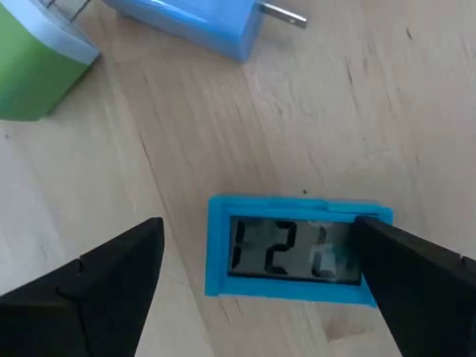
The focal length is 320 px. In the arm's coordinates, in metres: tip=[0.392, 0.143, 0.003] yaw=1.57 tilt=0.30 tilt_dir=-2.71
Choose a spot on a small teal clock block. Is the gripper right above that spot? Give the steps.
Small teal clock block: at (298, 247)
Spot straight below the gripper: (264, 228)
Offset right in the image ≈ 0.012 m
Offset up in the image ≈ -0.006 m
Image right, in the arm's axes = (cos(yaw), sin(yaw)) = (cos(1.57), sin(1.57)) = (0.001, 1.000)
Image up, in the arm's axes = (-sin(yaw), cos(yaw)) = (-1.000, 0.001)
Move = offset right × image right + offset up × image up = 0.012 × (0.001, 1.000) + (-0.006) × (-1.000, 0.001) = (0.006, 0.012) m
New position = tip + move = (0.392, 0.143) + (0.006, 0.012) = (0.398, 0.155) m
Length of the move = √(0.006² + 0.012²) = 0.013 m
Lined up (within 0.02 m)? 0.013 < 0.02, so yes
